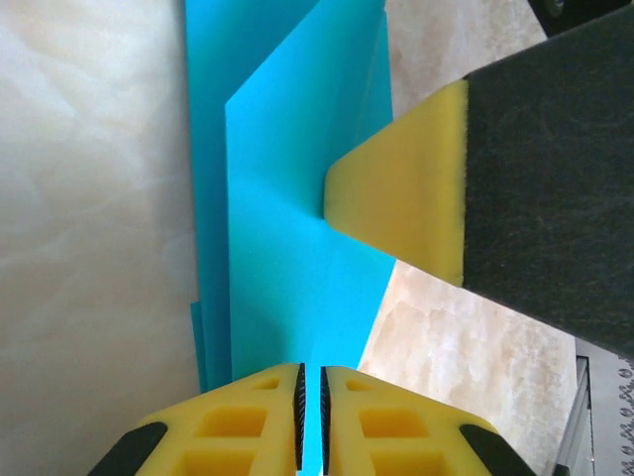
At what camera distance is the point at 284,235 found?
0.098 m

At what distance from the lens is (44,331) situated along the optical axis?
0.070 m

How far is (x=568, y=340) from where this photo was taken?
1.488 ft

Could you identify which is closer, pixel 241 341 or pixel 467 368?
pixel 241 341

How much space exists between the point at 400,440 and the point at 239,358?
47 mm

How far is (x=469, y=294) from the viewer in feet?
0.734

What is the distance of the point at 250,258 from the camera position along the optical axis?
92 mm

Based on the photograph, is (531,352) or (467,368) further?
(531,352)

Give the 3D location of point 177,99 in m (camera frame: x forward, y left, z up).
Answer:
(0.090, 0.031, 0.033)

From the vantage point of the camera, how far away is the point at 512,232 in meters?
0.062

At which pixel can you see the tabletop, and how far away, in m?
(90, 249), 0.076 m

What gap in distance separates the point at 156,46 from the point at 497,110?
73mm

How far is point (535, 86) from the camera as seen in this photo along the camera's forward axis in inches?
2.38

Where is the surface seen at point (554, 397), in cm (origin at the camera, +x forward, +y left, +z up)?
(39.4, -24.9, -15.9)

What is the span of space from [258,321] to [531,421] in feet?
1.088

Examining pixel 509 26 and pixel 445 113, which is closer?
pixel 445 113

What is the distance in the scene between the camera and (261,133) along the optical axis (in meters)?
0.093
